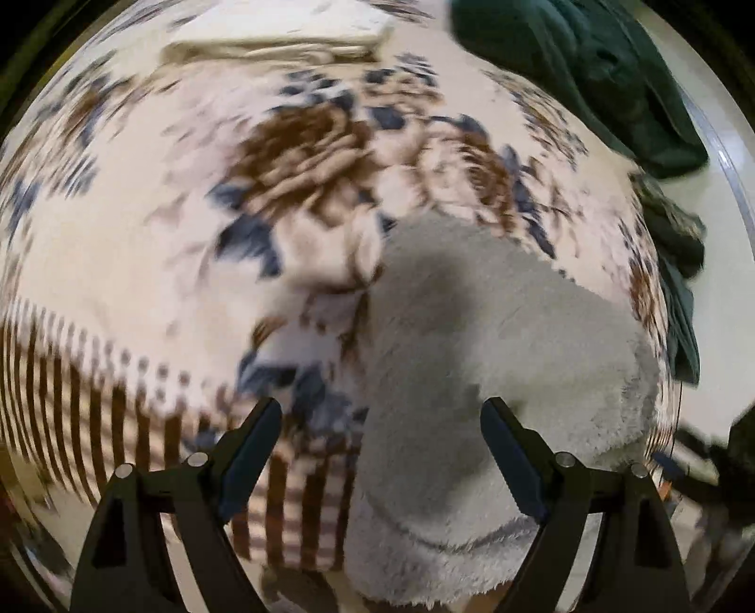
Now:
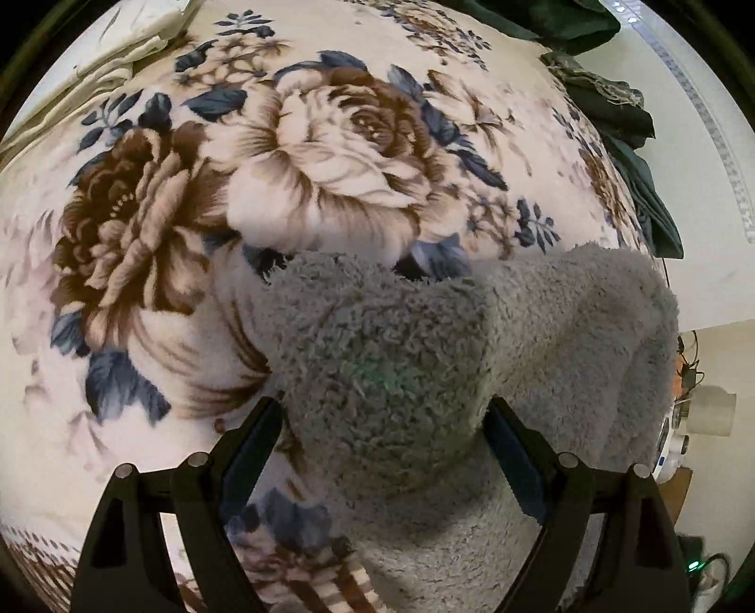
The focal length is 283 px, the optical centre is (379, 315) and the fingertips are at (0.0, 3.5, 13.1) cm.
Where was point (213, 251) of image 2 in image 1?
[359, 203]
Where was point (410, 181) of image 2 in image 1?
[491, 224]
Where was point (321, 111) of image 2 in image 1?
[450, 156]
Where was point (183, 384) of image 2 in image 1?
[301, 265]
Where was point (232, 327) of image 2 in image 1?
[350, 249]
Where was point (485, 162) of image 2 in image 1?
[546, 234]
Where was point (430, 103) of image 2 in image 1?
[521, 181]
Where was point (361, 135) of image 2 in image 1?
[469, 182]
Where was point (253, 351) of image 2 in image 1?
[354, 270]
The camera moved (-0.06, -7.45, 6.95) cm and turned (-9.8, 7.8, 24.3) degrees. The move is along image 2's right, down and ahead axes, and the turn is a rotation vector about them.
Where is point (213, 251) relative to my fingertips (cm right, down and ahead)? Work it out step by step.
In image 1: (359, 203)
Lens distortion: large, but it has little effect on this depth
Corrected for the turn = (359, 203) rotated by (9.8, -7.8, -24.3) degrees = (256, 169)
Parallax in y = 169 − 251 = -82 px
Pixels from centre = 169 − 315 = -146 px
Depth = (focal length × move down − pixels from centre × move ahead) ÷ parallax = (283 × (-7.45) − (-146) × 6.95) ÷ (-82) = (-2108.35 − (-1014.7)) ÷ (-82) = -1093.65 ÷ (-82) = 13.3 cm
Right of the camera ≈ -9.0 cm
Down from the camera ≈ -3.6 cm
From the fingertips = (right, down, depth) − fingertips = (-9.0, -3.6, 13.3) − (0.0, 3.5, 13.1) = (-9.0, -7.1, 0.2) cm
Is that point where the fingertips would close? no
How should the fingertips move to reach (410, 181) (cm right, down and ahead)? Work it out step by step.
In image 1: (491, 224)
Lens distortion: too large to triangulate
Depth ≈ 18.4 cm
Right of the camera ≈ 2.2 cm
Down from the camera ≈ -9.6 cm
From the fingertips = (right, down, depth) − fingertips = (2.2, -9.6, 18.4) − (0.0, 3.5, 13.1) = (2.2, -13.1, 5.3) cm
Is that point where the fingertips would close? no
